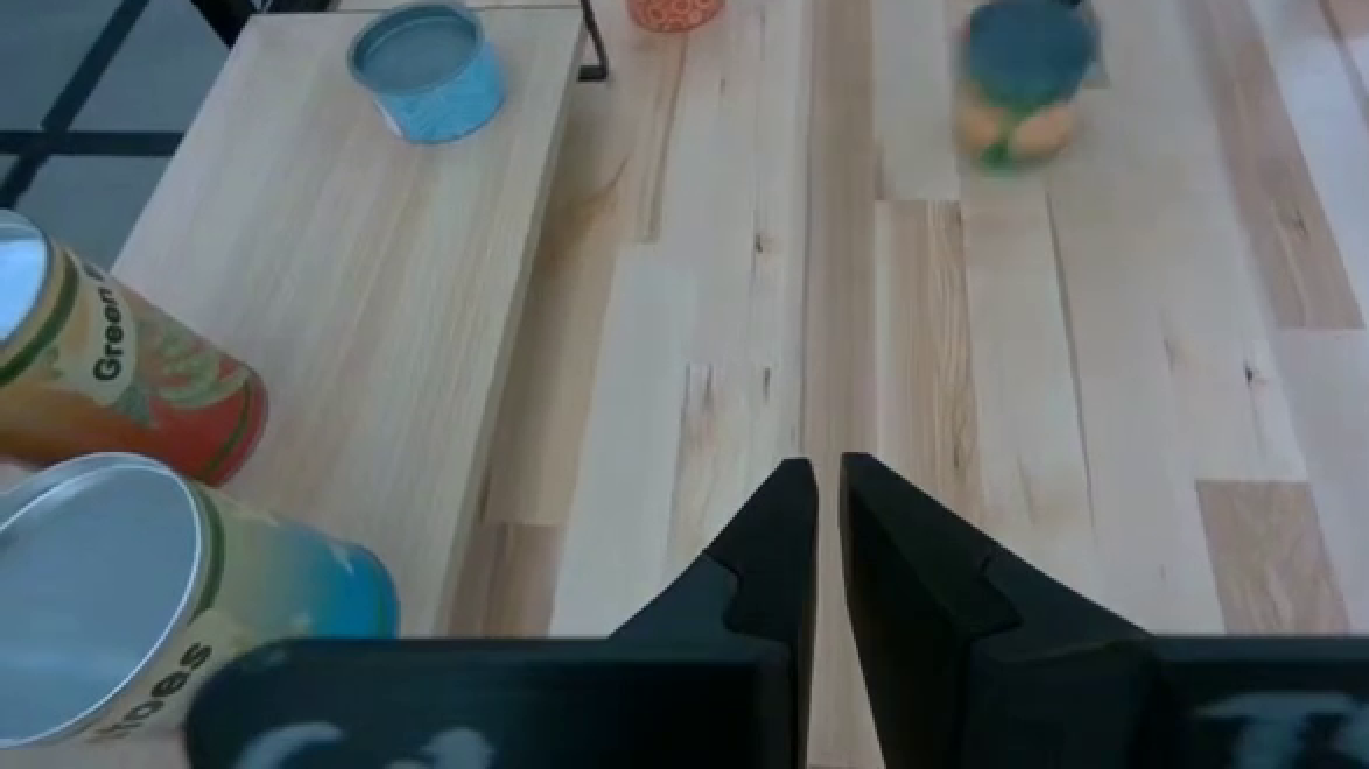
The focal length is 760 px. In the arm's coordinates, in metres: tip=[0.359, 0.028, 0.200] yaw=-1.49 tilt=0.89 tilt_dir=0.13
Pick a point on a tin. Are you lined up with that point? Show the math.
Tin: pixel (157, 579)
Going straight down, the gripper lands at: (817, 685)
Gap right in the picture ≈ -0.162 m
Gap up in the picture ≈ 0.008 m
Picture right, in the arm's axes = (cos(yaw), sin(yaw)) = (cos(-1.49), sin(-1.49)) = (0.081, -0.997)
Picture up, in the arm's axes = (-sin(yaw), cos(yaw)) = (0.997, 0.081)
Move = gap right × picture right + gap up × picture up = -0.162 × (0.081, -0.997) + 0.008 × (0.997, 0.081) = (-0.005, 0.162) m
Goal = tip + move = (0.359, 0.028) + (-0.005, 0.162) = (0.354, 0.190) m
Length of the move = √((-0.005)² + 0.162²) = 0.162 m
Lined up (within 0.02 m)? 0.162 ≥ 0.02, so no
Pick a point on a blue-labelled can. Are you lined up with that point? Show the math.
Blue-labelled can: pixel (423, 57)
Going straight down, the gripper lands at: (817, 685)
Gap right in the picture ≈ -0.176 m
Gap up in the picture ≈ 0.270 m
Picture right, in the arm's axes = (cos(yaw), sin(yaw)) = (cos(-1.49), sin(-1.49)) = (0.081, -0.997)
Picture up, in the arm's axes = (-sin(yaw), cos(yaw)) = (0.997, 0.081)
Move = gap right × picture right + gap up × picture up = -0.176 × (0.081, -0.997) + 0.270 × (0.997, 0.081) = (0.255, 0.197) m
Goal = tip + move = (0.359, 0.028) + (0.255, 0.197) = (0.614, 0.225) m
Length of the move = √(0.255² + 0.197²) = 0.322 m
Lined up (within 0.02 m)? 0.322 ≥ 0.02, so no
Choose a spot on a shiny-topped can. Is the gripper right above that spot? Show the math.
Shiny-topped can: pixel (117, 383)
Going straight down, the gripper lands at: (817, 685)
Gap right in the picture ≈ -0.221 m
Gap up in the picture ≈ 0.077 m
Picture right, in the arm's axes = (cos(yaw), sin(yaw)) = (cos(-1.49), sin(-1.49)) = (0.081, -0.997)
Picture up, in the arm's axes = (-sin(yaw), cos(yaw)) = (0.997, 0.081)
Move = gap right × picture right + gap up × picture up = -0.221 × (0.081, -0.997) + 0.077 × (0.997, 0.081) = (0.059, 0.227) m
Goal = tip + move = (0.359, 0.028) + (0.059, 0.227) = (0.418, 0.255) m
Length of the move = √(0.059² + 0.227²) = 0.235 m
Lined up (within 0.02 m)? 0.235 ≥ 0.02, so no
